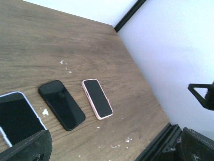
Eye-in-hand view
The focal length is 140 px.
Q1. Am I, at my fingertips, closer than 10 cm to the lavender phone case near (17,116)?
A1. no

